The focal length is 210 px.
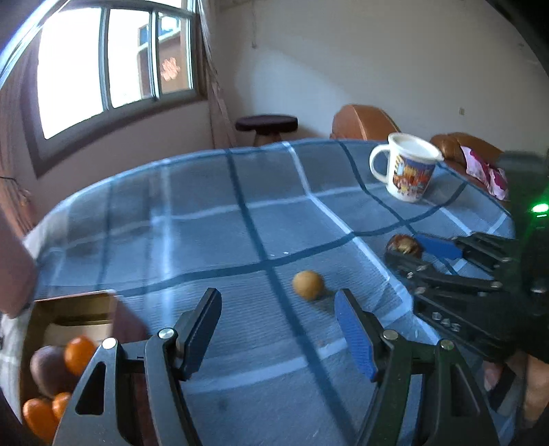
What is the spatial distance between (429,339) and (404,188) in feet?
0.818

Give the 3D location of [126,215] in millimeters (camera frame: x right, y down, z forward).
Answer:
(-215, -30, 247)

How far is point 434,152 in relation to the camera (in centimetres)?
25.3

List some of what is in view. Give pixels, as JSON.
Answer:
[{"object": "brownish fruit", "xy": [48, 369]}, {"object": "tin box", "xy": [74, 310]}]

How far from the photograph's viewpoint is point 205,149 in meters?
2.016

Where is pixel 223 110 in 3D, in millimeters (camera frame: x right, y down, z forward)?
(-569, -1362, 1949)

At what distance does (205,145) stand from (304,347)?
2.273 metres

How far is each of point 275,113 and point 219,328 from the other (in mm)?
2464

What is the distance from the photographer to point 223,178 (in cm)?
29.4

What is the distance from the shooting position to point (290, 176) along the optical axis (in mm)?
315

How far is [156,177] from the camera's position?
0.276 m

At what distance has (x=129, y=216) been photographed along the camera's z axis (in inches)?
9.74

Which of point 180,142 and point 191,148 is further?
point 191,148

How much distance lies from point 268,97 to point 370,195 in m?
2.272

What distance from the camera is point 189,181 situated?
0.282 m

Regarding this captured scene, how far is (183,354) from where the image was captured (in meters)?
0.065

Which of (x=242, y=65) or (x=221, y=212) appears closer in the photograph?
(x=221, y=212)

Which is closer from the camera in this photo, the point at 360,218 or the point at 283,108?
the point at 360,218
